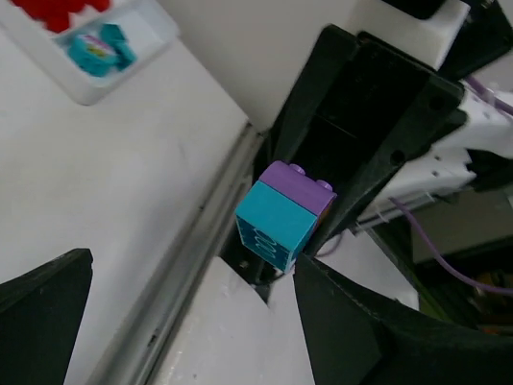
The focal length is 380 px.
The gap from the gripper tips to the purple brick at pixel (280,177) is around 6.0 centimeters.
